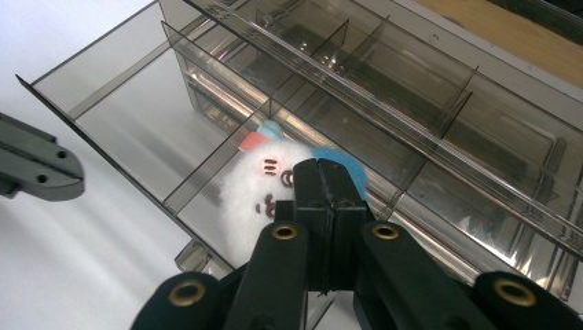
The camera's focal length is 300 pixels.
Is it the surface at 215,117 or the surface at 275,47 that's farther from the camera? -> the surface at 215,117
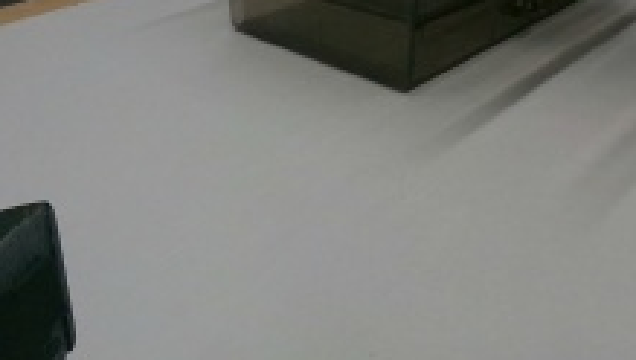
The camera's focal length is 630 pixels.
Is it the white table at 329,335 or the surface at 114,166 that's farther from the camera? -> the surface at 114,166
